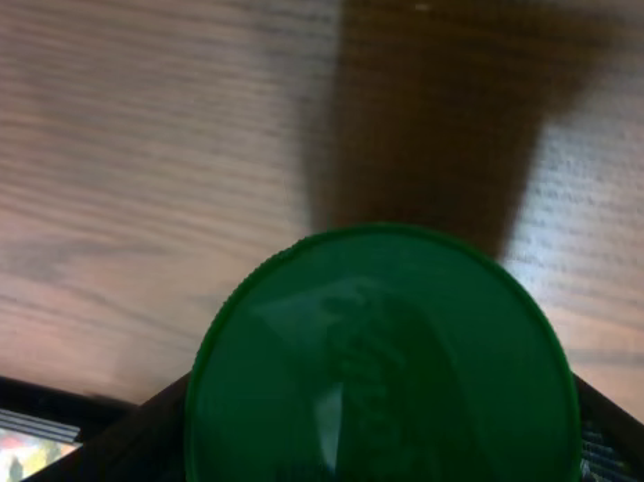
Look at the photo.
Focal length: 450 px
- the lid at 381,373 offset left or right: right 0.2 centimetres
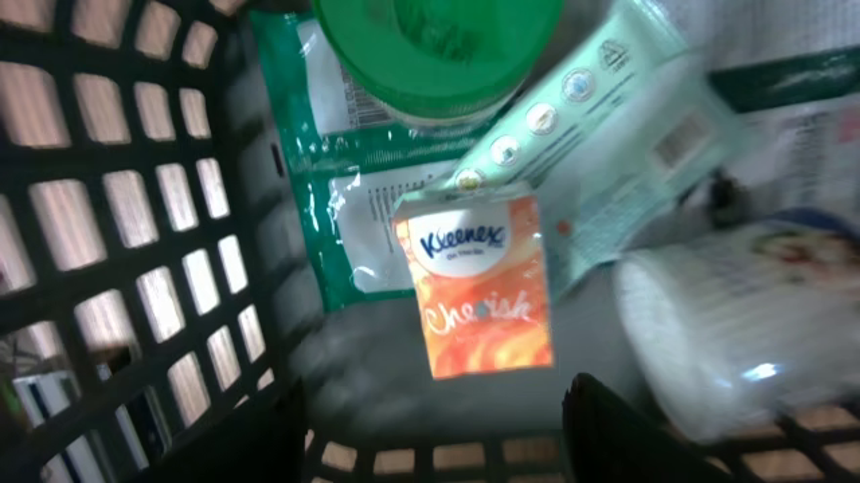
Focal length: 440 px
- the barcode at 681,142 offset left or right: right 10.3 centimetres
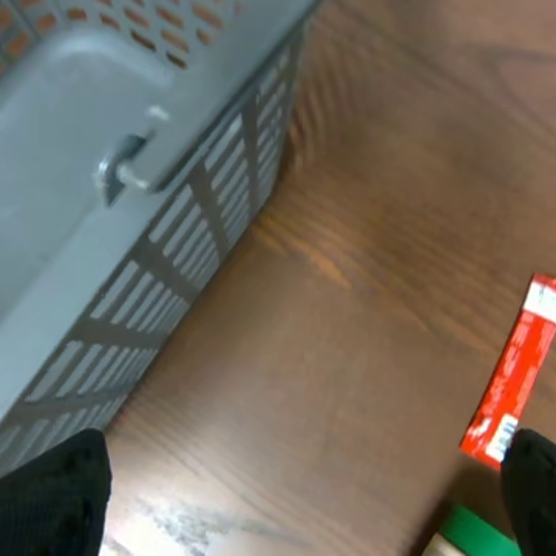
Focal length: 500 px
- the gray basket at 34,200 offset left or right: left 21.0 centimetres
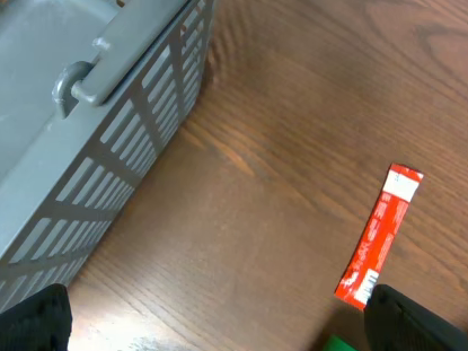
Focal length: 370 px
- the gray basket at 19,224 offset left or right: left 7.0 centimetres
